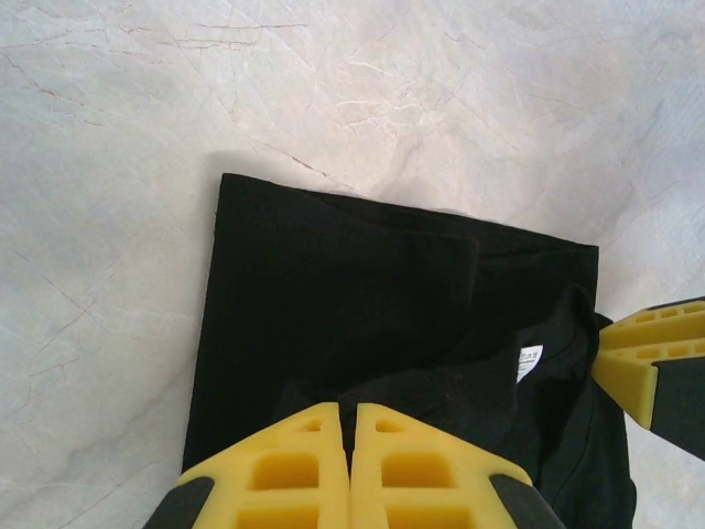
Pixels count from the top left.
Prompt: Estimate the real-world distance between the point at (73, 454) and the point at (88, 31). (Unit: inches)
Response: 5.5 inches.

Prompt: Quick sanity check: the point at (510, 41) more than 5 inches out from the camera?
Response: Yes.

Prompt: What is the direct line distance between the point at (510, 41) and the point at (497, 63)? (Unit: inches)
Response: 0.9 inches.

Prompt: How far off is the point at (76, 155) from whoever took this picture? (Unit: inches)
Response: 5.6 inches.

Prompt: What depth would a depth sensor at the camera report for the point at (73, 454)? (Unit: inches)
Response: 5.4 inches.

Prompt: What's the camera depth reading for the point at (355, 474)? (Unit: inches)
Response: 2.6 inches.

Prompt: Is the point at (681, 24) further away from the camera than the point at (88, 31)?
Response: Yes.

